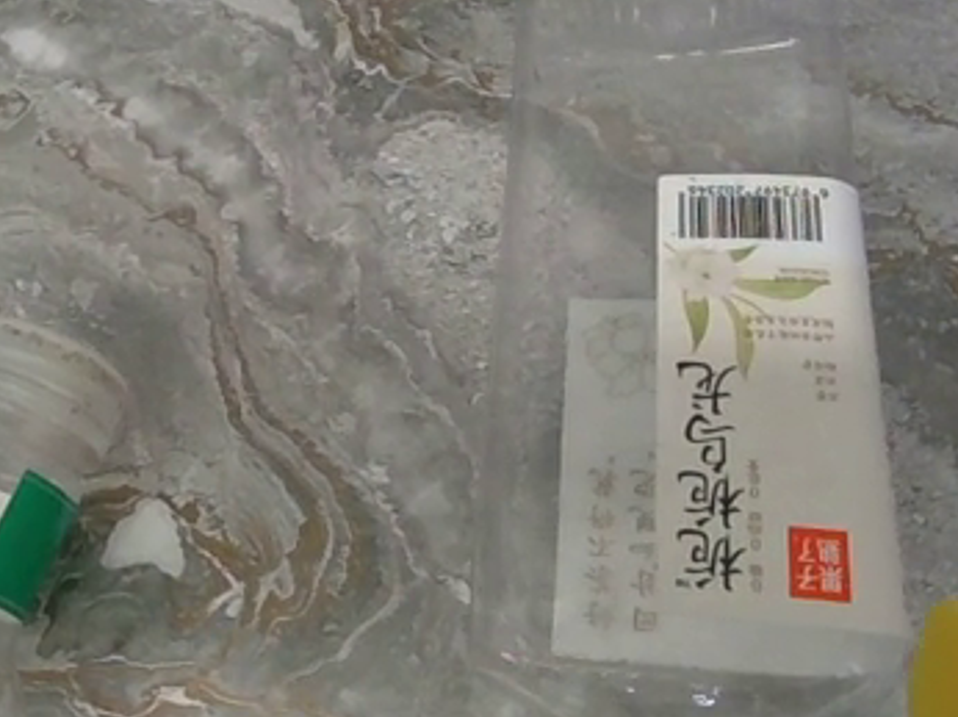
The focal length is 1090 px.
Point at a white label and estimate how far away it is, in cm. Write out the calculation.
Pixel: (724, 444)
Endpoints: (728, 668), (751, 176)
Span in pixels = √((751 - 728)² + (668 - 176)²) = 493 px
Physical span ≈ 8.6 cm
Distance = focal length · physical span / span in pixels = 1090 · 8.6 / 493 = 19.0 cm
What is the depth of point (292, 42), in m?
0.323
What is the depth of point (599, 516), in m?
0.225
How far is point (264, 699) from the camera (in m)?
0.227
